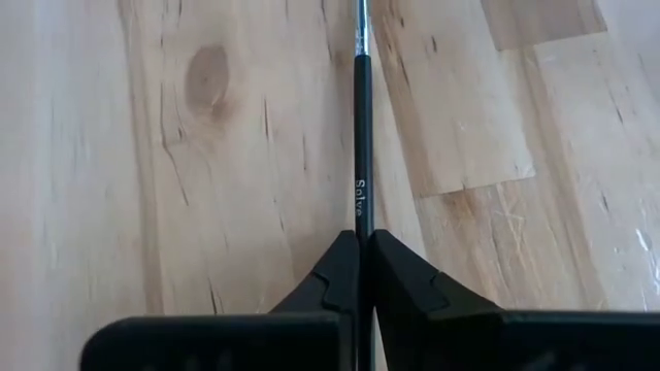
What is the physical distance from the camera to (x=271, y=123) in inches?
4.42

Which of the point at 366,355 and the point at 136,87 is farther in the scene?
the point at 136,87

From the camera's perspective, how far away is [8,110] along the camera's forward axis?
0.11 metres

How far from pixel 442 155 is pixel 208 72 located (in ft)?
0.28

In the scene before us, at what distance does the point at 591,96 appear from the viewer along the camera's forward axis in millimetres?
113

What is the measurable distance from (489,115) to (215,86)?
9.4cm

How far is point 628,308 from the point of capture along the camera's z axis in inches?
3.91

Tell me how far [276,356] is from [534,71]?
123 millimetres

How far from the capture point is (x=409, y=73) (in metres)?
0.12

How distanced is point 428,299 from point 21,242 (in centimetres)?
12.5

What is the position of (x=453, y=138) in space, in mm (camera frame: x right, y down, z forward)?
(39, -16, 110)

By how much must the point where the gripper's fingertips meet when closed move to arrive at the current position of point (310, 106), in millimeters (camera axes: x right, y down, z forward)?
(-19, -46, 4)

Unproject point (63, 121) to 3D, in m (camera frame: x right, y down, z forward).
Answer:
(-0.093, -0.023, 0.113)

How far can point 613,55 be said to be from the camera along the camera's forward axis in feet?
0.38

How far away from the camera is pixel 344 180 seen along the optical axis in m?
0.11

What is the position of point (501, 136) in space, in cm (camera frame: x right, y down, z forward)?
(5.5, -1.7, 11.0)

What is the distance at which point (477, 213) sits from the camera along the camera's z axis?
105 mm

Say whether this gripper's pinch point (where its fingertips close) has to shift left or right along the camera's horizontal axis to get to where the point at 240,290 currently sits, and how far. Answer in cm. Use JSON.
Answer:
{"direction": "left", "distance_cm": 4.0}

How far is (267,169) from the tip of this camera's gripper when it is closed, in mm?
41

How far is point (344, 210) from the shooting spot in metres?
0.11

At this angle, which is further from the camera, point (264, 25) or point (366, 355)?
point (264, 25)

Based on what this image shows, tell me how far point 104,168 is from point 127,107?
0.02 metres

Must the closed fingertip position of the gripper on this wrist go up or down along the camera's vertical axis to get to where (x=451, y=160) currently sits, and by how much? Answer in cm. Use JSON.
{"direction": "up", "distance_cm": 2.7}

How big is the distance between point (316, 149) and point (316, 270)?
0.152 ft

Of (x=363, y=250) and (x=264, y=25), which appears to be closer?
(x=363, y=250)
